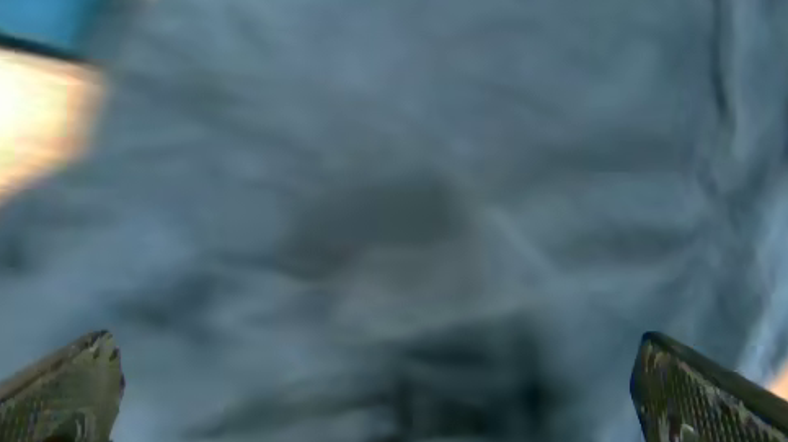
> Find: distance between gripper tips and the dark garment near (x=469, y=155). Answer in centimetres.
It's 18.0 cm.
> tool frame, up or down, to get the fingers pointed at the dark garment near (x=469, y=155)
Shift down.
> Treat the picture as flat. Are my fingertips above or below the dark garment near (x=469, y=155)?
In the picture, the fingertips are below the dark garment near (x=469, y=155).
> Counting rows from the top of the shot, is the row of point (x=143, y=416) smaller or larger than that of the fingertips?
The row number is larger for point (x=143, y=416).
